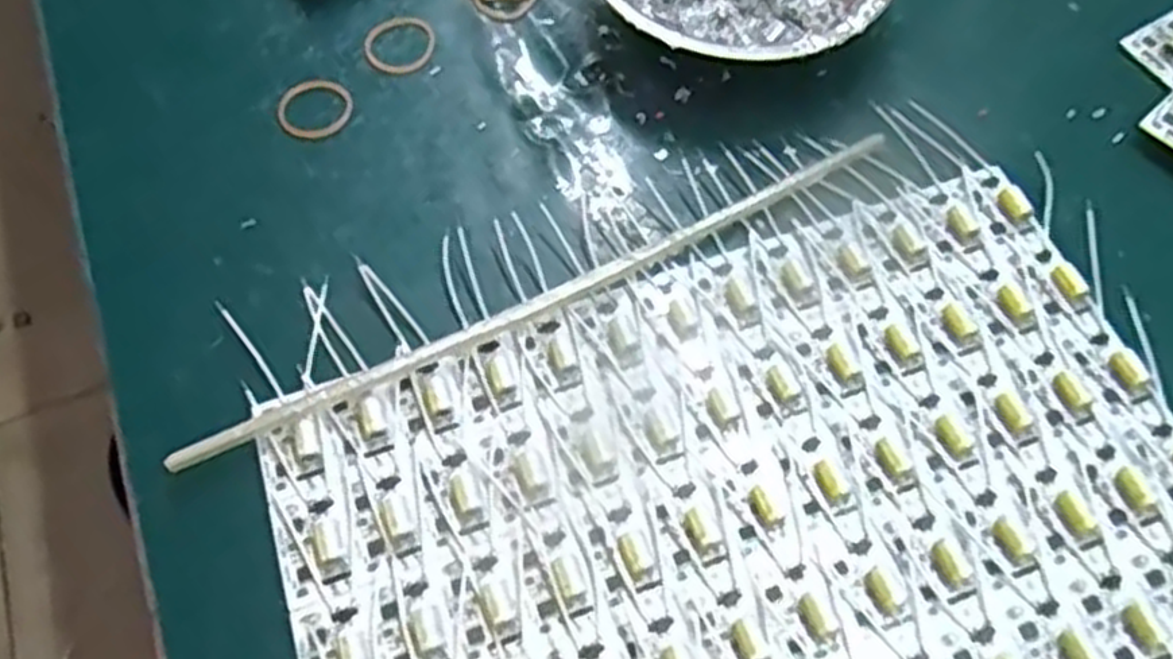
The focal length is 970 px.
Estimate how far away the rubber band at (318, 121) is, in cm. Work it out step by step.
Edges: (275, 110), (354, 110)
True size ≈ 3.3 cm
Apparent size = 354 - 275 = 79 px
Distance from the camera = focal length × true size / apparent size = 970 × 3.3 / 79 = 40.5 cm
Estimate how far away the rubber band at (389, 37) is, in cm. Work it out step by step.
Edges: (363, 46), (435, 46)
True size ≈ 3.1 cm
Apparent size = 435 - 363 = 72 px
Distance from the camera = focal length × true size / apparent size = 970 × 3.1 / 72 = 41.8 cm
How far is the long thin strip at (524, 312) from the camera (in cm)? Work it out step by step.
Edges: (164, 469), (879, 150)
True size ≈ 28.0 cm
Apparent size = √((879 - 164)² + (469 - 150)²) = 783 px
Distance from the camera = focal length × true size / apparent size = 970 × 28.0 / 783 = 34.7 cm
